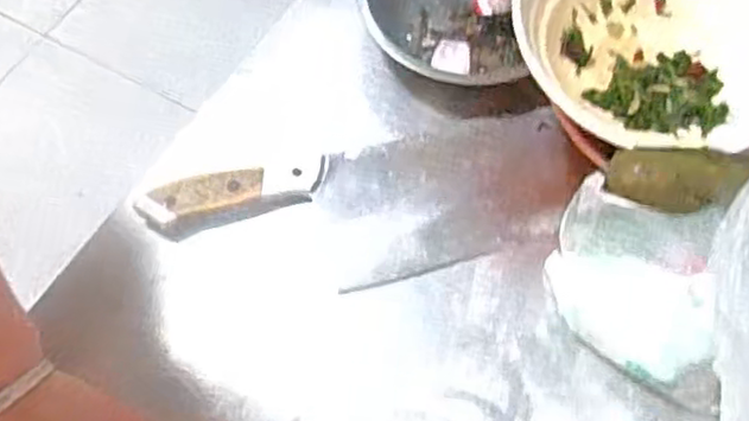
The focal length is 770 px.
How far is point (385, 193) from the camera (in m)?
0.507
